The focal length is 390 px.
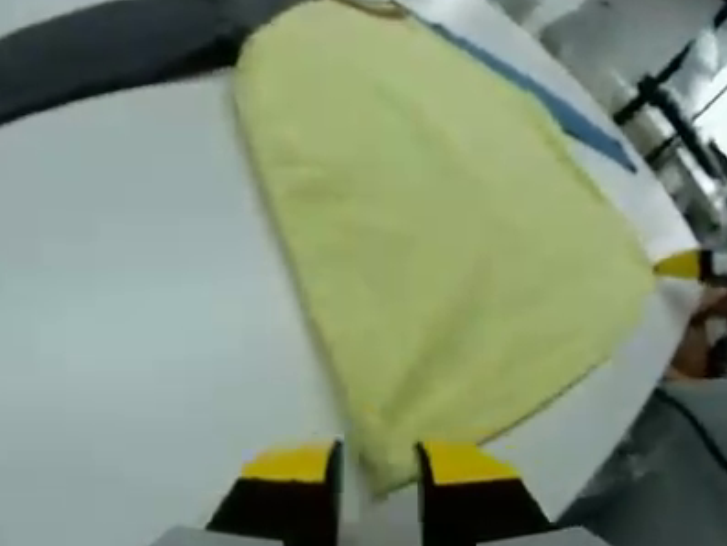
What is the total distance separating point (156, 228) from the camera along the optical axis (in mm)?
136

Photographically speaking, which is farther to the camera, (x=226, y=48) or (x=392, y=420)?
(x=226, y=48)

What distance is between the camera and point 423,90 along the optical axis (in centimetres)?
28.2

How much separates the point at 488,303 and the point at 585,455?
0.10m

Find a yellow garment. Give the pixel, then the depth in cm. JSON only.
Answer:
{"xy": [433, 242], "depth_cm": 19.4}

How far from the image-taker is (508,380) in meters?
0.17

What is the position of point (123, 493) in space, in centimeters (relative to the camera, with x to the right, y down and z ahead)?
(-7.3, 6.6, 8.7)

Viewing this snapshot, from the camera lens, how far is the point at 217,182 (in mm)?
159

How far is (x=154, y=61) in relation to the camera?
0.18 m

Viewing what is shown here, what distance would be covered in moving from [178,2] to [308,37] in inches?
4.43

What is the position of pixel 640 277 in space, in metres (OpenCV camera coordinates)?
(0.262, 0.003, 0.302)

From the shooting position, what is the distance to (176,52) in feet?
0.62

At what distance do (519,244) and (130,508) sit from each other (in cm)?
23.7

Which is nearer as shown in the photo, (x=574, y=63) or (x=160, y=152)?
(x=160, y=152)

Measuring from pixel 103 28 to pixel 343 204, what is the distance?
0.697 feet

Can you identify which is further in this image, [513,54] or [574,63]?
[574,63]

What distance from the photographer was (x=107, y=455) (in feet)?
0.30

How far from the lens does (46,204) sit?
117 mm

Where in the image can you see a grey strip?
(30, 68)
